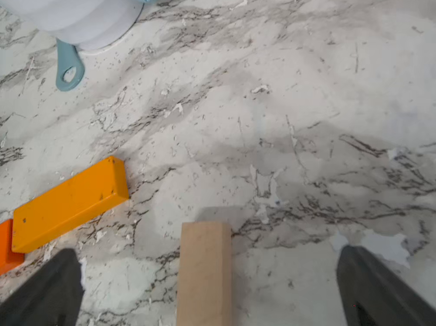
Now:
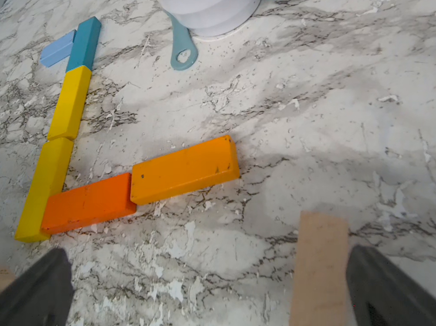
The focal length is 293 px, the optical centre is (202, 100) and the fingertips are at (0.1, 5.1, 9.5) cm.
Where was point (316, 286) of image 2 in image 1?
[197, 301]
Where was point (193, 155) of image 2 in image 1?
[77, 185]
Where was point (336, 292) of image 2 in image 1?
[216, 303]
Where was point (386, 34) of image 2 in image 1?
[255, 24]
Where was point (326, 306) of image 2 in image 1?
[207, 320]
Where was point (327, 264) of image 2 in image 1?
[206, 274]
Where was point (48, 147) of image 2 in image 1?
out of view
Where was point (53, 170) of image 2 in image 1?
out of view
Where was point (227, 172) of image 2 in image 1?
[112, 196]
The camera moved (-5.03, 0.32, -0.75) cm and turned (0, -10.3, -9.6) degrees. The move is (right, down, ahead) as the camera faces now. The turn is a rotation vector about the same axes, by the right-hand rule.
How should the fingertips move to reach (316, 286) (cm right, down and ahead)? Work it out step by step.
In image 1: (197, 301)
Lens distortion: small
With the camera's turn undone = (197, 301) rotated by (0, 10.3, 9.6) degrees = (216, 302)
Disparity in x = 216 - 316 = -100 px
Pixels from centre = 216 - 202 = 14 px
Depth = (focal length · move right - pixels from centre · move ahead) / disparity = (293 · (-5.03) - 14 · (-0.75)) / (-100) = (-1473.79 - (-10.5)) / (-100) = -1463.29 / (-100) = 14.6 cm
Right of the camera ≈ 5.7 cm
Down from the camera ≈ 8.7 cm
Offset = (right, down, depth) - fingertips = (5.7, 8.7, 14.6) - (0.1, 5.1, 9.5) = (5.6, 3.6, 5.1) cm
If I closed now, would that point be between the fingertips? no
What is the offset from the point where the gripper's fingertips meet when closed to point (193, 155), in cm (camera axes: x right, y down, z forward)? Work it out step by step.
In image 1: (77, 185)
Lens distortion: small
With the camera's turn undone = (77, 185) rotated by (0, 10.3, 9.6) degrees = (124, 163)
Disparity in x = 124 - 193 = -69 px
Pixels from centre = 124 - 202 = -78 px
Depth = (focal length · move right - pixels from centre · move ahead) / disparity = (293 · (-5.03) - (-78) · (-0.75)) / (-69) = (-1473.79 - 58.5) / (-69) = -1532.29 / (-69) = 22.2 cm
Right of the camera ≈ -0.7 cm
Down from the camera ≈ 3.9 cm
Offset = (right, down, depth) - fingertips = (-0.7, 3.9, 22.2) - (0.1, 5.1, 9.5) = (-0.8, -1.2, 12.7) cm
If I closed now, would that point be between the fingertips? no
